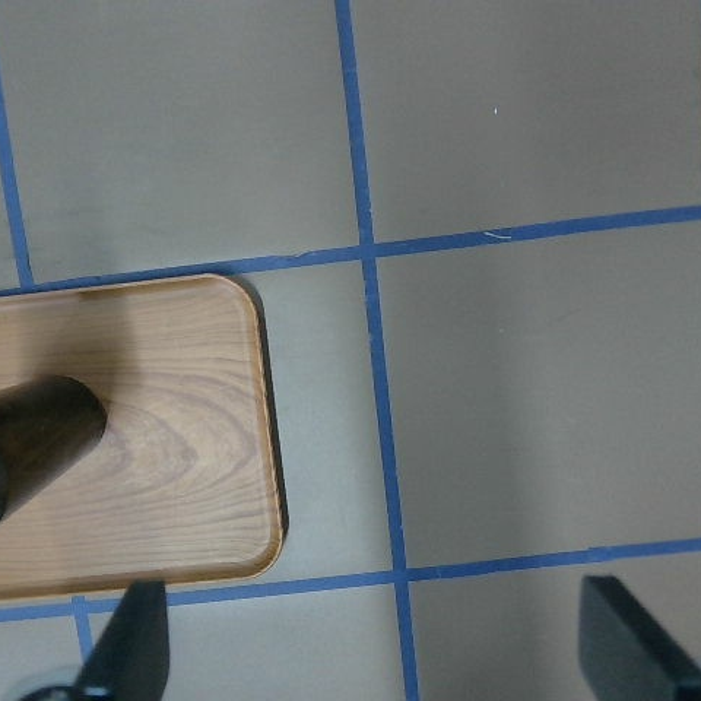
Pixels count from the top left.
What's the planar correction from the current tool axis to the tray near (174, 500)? 11.9 cm left, 8.8 cm down
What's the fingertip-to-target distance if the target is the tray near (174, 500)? ~36.0 cm
